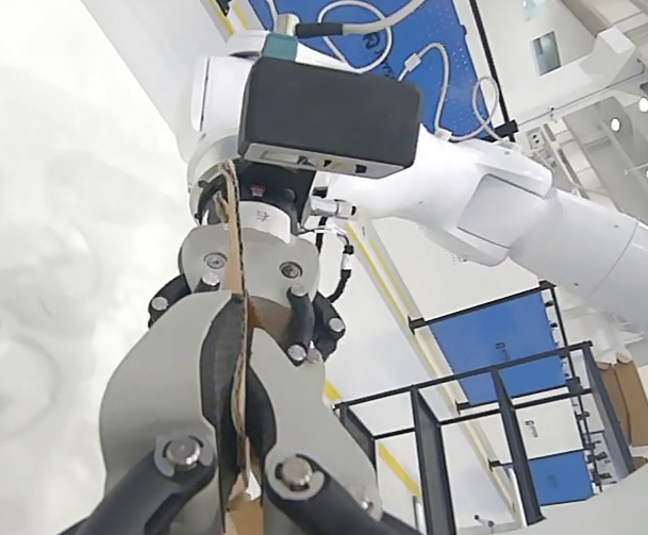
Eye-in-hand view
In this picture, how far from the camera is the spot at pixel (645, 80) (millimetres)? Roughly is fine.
about 5348 millimetres

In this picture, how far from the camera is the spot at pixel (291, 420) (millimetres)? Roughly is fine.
about 99 millimetres

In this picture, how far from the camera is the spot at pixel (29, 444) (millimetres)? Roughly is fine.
about 302 millimetres

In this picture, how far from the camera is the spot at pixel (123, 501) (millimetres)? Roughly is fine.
about 73 millimetres

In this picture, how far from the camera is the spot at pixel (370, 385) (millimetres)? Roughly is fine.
about 2943 millimetres

